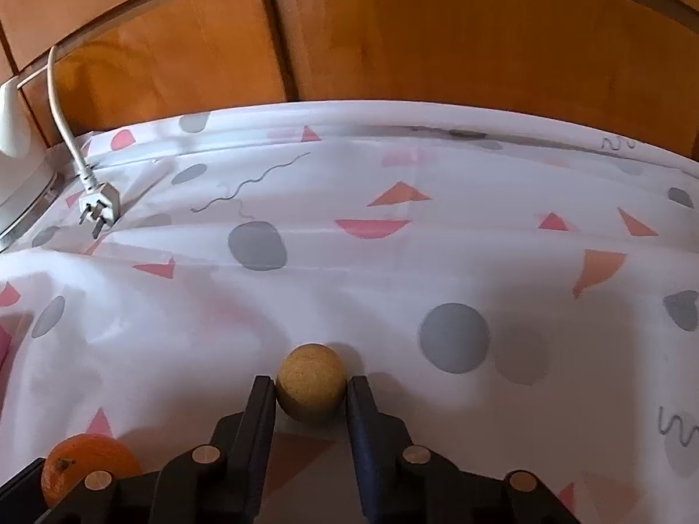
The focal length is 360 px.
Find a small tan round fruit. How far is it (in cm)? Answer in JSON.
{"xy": [312, 374], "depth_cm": 11.6}
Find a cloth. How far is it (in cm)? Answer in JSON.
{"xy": [561, 300], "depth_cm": 13.3}
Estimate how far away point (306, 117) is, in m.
0.26
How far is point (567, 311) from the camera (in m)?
0.13
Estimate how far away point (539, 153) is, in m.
0.20
